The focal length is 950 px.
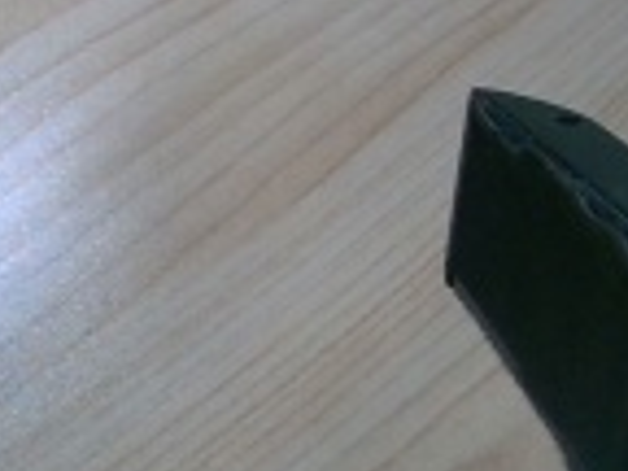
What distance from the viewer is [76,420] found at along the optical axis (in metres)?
0.138

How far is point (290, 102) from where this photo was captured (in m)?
0.181

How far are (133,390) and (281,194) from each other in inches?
1.84

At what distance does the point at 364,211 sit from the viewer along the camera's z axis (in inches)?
7.01

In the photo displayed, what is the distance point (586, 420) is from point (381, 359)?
7.4 centimetres

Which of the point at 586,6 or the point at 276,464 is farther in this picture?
the point at 586,6

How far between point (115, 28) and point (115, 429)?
0.243 ft

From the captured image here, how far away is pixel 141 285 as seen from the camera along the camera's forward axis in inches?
5.99

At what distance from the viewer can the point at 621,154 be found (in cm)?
9.7

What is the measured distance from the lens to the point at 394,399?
16.5cm

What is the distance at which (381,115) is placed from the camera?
0.190 meters

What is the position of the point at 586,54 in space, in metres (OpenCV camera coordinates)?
(0.059, -0.041, 0.224)

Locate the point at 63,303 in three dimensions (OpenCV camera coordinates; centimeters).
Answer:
(-3.9, 1.1, 14.5)

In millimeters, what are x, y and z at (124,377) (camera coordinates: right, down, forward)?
(-29, 22, 144)

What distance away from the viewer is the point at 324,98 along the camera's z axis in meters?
0.185

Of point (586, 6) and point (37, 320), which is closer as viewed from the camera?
point (37, 320)

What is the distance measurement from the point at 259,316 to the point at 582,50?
109 millimetres

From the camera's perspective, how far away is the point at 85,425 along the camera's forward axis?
0.139m

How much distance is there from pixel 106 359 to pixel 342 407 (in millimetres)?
40
